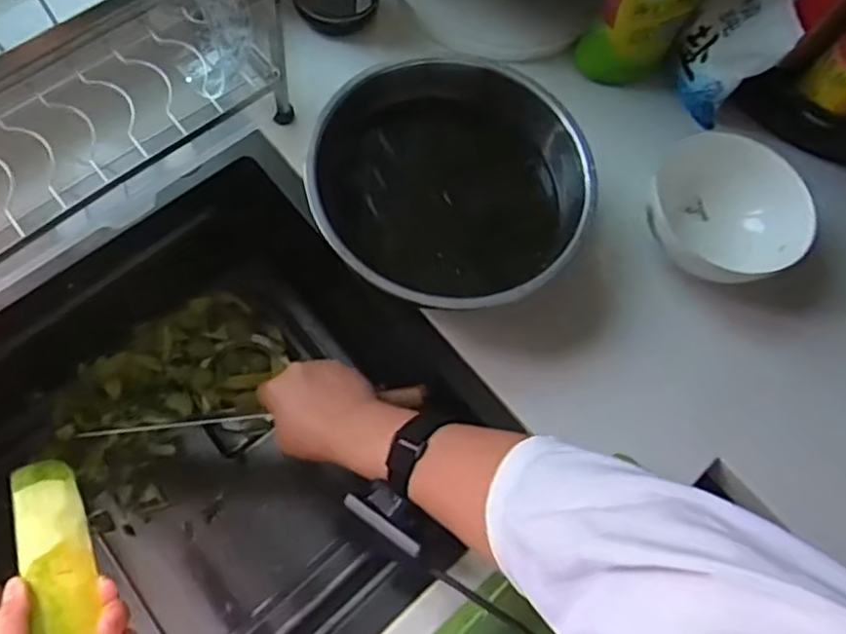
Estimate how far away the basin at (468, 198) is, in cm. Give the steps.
Endpoints: (304, 183), (597, 183)
Real size ~ 24.0 cm
Apparent size = 597 - 304 = 293 px
Focal length ~ 680 px
Distance = focal length * real size / apparent size = 680 * 24.0 / 293 = 55.7 cm
